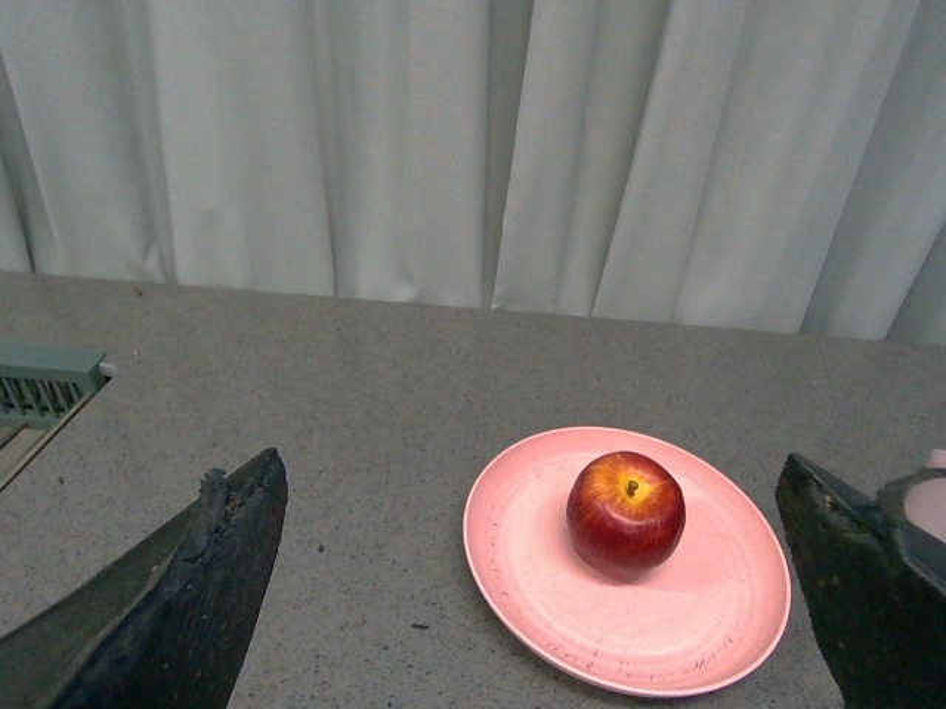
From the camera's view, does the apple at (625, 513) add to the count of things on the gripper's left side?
No

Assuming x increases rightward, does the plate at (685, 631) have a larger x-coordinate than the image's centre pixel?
Yes

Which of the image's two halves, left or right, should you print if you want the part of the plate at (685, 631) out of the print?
Left

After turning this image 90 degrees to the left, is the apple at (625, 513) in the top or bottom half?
Top

